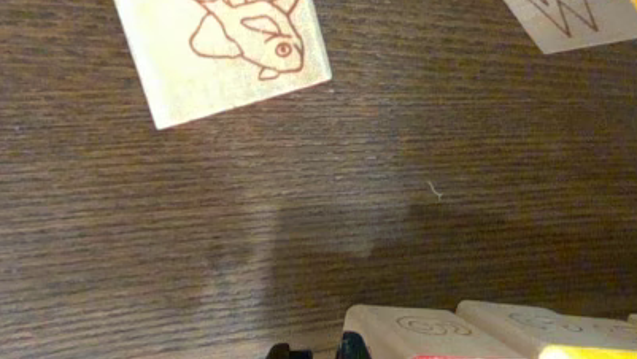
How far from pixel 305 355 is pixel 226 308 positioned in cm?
2.1

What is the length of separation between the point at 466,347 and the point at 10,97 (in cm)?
10.3

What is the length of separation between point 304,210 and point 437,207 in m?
0.035

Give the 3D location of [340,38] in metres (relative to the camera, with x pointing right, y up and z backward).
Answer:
(0.005, 0.032, -0.118)

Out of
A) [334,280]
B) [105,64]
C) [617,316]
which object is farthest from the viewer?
[617,316]

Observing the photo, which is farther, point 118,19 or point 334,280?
point 334,280

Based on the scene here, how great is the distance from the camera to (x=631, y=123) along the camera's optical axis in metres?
0.148

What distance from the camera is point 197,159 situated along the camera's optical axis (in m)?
0.110

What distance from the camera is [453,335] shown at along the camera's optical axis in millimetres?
112

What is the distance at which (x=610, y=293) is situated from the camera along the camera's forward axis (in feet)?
0.497

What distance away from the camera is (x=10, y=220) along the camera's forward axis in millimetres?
99

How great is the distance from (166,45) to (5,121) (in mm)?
44

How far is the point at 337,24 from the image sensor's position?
0.117 meters

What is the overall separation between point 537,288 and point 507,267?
1.2 cm

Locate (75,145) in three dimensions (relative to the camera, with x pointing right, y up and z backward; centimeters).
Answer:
(-4.9, 0.7, -10.2)

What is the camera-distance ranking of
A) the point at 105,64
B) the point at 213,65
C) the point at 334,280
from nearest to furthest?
the point at 213,65
the point at 105,64
the point at 334,280

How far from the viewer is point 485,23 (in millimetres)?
129

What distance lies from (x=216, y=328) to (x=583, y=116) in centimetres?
11.1

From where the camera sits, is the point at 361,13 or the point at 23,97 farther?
the point at 361,13

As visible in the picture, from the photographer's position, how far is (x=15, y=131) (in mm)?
98

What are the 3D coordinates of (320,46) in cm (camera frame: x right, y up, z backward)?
(0.0, 2.2, -8.5)

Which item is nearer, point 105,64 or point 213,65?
point 213,65

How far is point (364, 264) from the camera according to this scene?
0.410 ft
